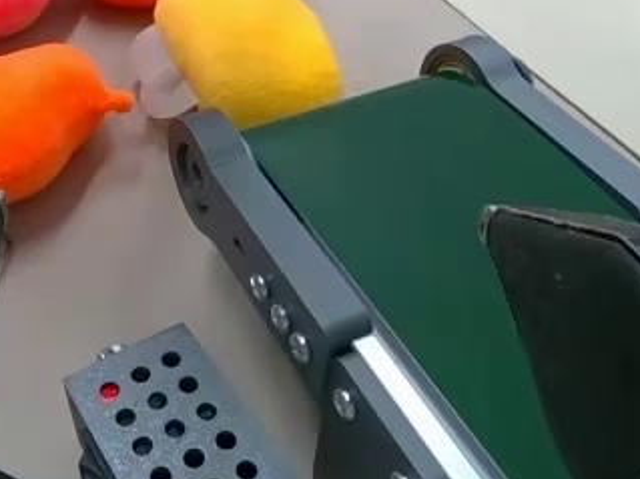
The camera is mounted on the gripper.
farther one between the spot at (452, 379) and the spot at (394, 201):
the spot at (394, 201)
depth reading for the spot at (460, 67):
28.1cm
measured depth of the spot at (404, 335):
19.4cm
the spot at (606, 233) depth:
8.4cm
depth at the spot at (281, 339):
21.4cm
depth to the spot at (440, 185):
23.6cm
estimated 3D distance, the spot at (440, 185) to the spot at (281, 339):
6.5cm
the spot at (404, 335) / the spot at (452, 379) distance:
1.5cm
